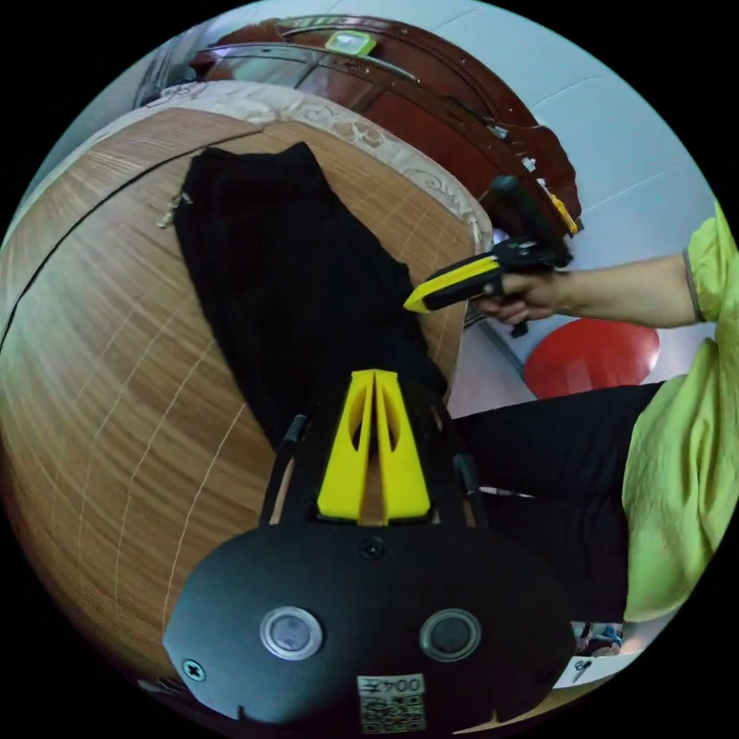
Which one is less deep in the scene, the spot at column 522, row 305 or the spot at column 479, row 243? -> the spot at column 522, row 305
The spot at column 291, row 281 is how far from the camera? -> 10.3in
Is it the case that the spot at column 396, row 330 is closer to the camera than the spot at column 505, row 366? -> yes
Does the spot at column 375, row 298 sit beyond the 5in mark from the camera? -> yes
